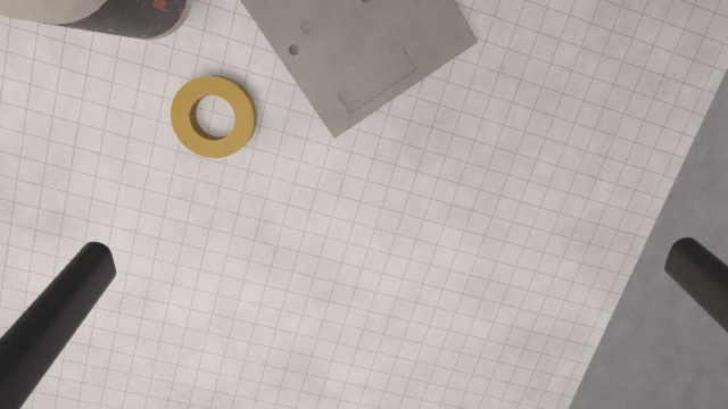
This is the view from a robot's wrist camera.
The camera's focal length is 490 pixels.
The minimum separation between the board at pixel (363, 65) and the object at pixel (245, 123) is 0.034 m.
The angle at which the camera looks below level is 74°.
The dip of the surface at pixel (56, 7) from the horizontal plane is 65°.
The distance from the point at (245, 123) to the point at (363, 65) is 0.095 m.
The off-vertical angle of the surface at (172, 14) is 0°.
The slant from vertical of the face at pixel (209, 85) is 90°.
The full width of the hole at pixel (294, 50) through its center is 0.007 m.
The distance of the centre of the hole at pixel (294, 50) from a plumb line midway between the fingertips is 0.061 m.
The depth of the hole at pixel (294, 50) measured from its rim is 0.008 m.
